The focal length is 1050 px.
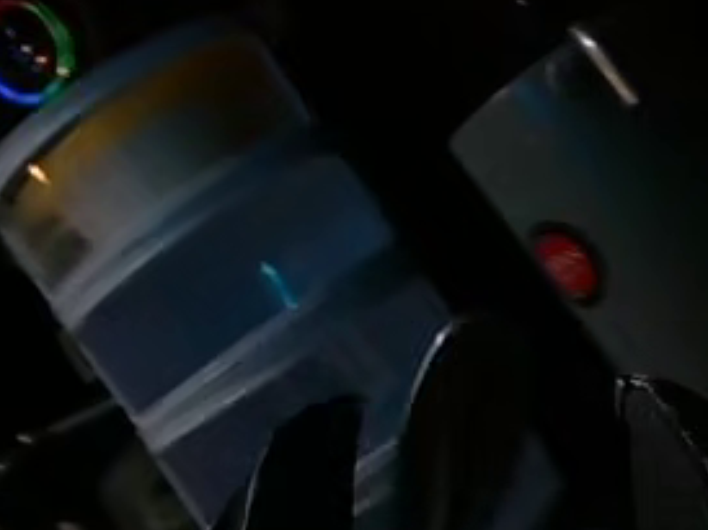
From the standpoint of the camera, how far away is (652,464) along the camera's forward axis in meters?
0.10

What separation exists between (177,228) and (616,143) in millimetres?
314

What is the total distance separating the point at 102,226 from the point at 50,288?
0.07 meters

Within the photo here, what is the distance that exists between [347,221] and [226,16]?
0.536ft

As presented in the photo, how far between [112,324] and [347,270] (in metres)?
0.16

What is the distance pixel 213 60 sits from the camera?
26.85 inches

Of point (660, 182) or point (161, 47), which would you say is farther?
point (161, 47)

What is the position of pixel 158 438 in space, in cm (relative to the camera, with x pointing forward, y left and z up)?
(69.2, 12.8, -11.3)

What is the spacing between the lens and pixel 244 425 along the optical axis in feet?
2.16

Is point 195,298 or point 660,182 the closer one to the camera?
point 660,182

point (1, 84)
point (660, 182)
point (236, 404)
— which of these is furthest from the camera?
point (1, 84)

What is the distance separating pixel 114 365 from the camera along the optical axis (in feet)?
2.30

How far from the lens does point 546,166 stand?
1.523ft

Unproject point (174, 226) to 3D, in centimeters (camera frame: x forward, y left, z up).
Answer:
(66.1, 11.2, 2.6)

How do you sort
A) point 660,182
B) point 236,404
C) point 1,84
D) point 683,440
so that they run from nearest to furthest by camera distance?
point 683,440
point 660,182
point 236,404
point 1,84

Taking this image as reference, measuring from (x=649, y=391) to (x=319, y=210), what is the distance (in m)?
0.59

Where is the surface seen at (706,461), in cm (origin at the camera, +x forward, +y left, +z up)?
(8.6, -3.0, -1.6)

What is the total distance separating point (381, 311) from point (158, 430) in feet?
0.55

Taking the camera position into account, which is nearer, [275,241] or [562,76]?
[562,76]

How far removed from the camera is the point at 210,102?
675 millimetres

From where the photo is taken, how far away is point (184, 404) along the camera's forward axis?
667mm

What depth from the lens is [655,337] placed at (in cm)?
46.3

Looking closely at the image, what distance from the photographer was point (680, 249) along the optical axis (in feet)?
1.46
